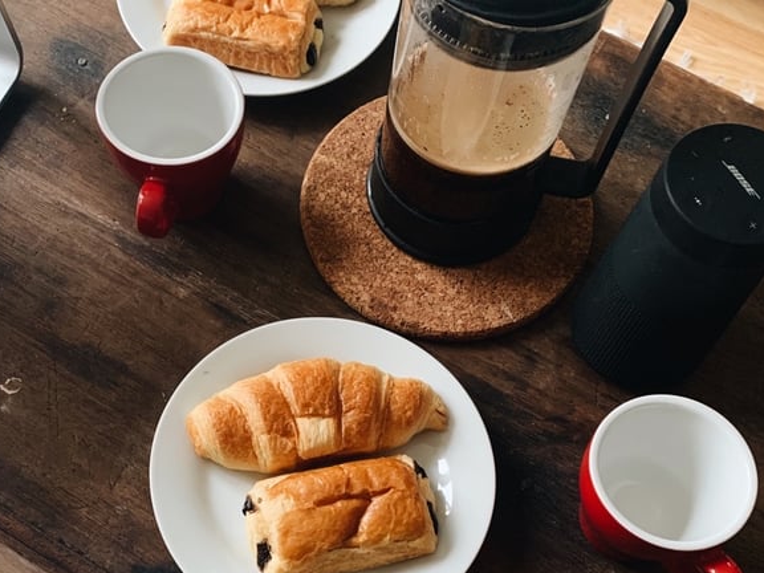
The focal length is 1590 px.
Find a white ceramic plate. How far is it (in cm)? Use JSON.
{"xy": [224, 491], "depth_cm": 87.6}
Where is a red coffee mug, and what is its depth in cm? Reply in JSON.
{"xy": [670, 492], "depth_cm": 86.9}
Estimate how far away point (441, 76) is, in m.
0.858
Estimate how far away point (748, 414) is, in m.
0.918
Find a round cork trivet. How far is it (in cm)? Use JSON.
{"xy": [419, 280], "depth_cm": 93.6}
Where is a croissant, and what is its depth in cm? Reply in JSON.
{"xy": [311, 417], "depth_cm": 86.0}
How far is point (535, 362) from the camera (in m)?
0.925
